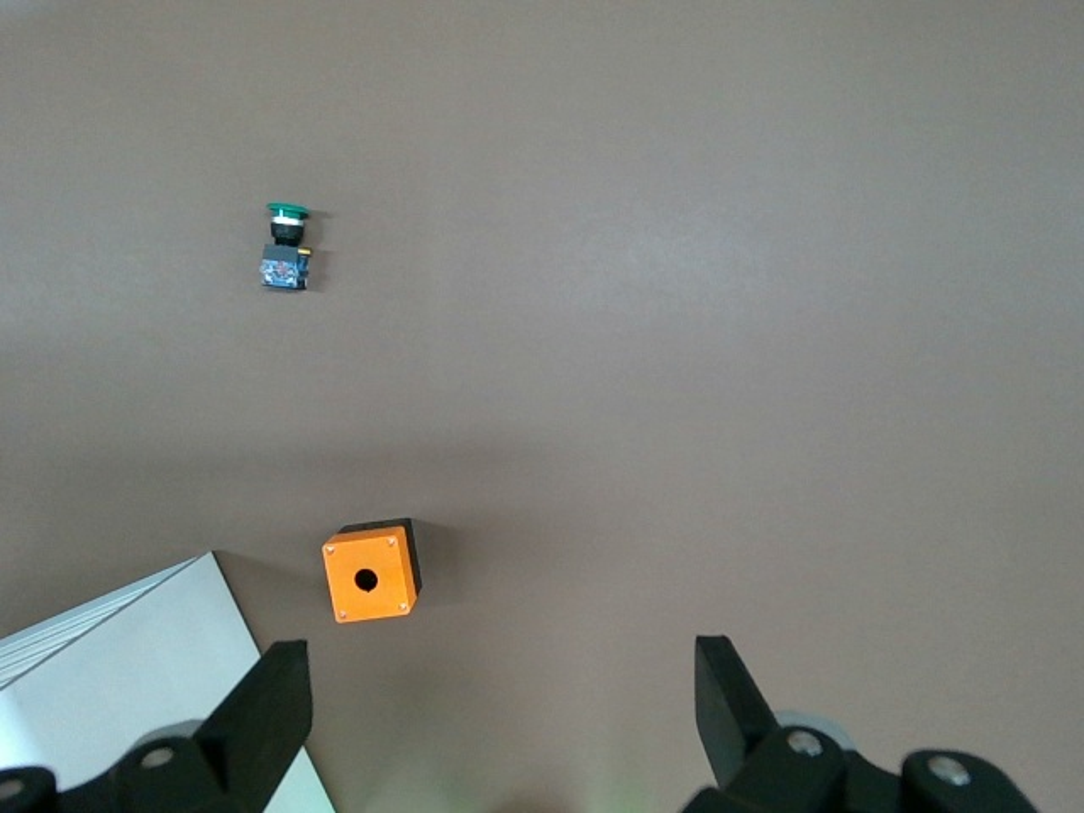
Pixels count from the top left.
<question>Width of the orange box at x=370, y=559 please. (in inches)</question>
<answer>3.2 inches</answer>
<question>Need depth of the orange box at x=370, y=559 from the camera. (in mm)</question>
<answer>608 millimeters</answer>
